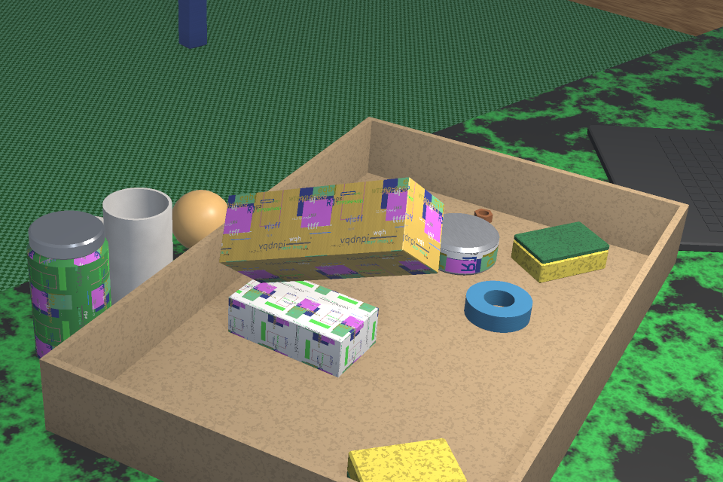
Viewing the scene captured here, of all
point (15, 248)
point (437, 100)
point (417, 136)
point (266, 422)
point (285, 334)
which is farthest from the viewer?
point (437, 100)

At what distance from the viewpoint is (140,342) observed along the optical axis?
3.556ft

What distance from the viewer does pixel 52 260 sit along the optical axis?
1011 mm

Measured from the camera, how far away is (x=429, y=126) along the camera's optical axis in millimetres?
3110

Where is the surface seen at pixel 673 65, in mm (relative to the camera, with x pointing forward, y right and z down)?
(1870, 504, -284)

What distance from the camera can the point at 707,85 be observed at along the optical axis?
1803 mm

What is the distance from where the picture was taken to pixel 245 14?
3.770 meters

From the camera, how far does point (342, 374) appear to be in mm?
1092

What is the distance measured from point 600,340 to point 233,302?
1.141ft

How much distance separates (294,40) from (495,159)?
2325mm

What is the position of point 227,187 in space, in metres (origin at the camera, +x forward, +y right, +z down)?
(2.729, -0.317, -0.125)

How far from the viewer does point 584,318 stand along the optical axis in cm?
120.2

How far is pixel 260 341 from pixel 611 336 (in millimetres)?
333

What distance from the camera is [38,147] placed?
284.6 centimetres

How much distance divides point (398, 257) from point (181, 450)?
0.248 m

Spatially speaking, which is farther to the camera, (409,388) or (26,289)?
(26,289)

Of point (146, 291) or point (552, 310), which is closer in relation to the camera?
point (146, 291)
